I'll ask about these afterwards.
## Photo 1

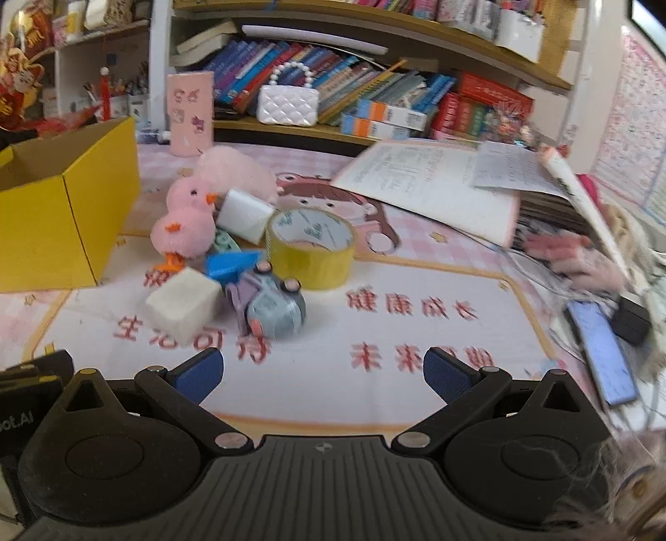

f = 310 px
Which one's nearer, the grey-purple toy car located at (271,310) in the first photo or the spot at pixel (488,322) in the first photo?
grey-purple toy car located at (271,310) in the first photo
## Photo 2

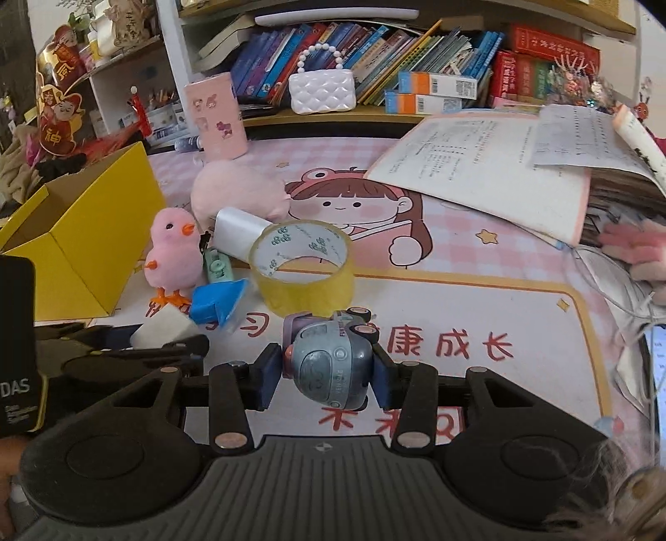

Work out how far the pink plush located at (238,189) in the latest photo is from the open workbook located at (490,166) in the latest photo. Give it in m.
0.292
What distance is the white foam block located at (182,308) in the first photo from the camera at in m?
0.212
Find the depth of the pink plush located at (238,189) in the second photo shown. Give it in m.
0.298
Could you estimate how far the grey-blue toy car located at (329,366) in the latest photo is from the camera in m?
0.120
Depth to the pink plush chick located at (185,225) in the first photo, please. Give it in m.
0.242
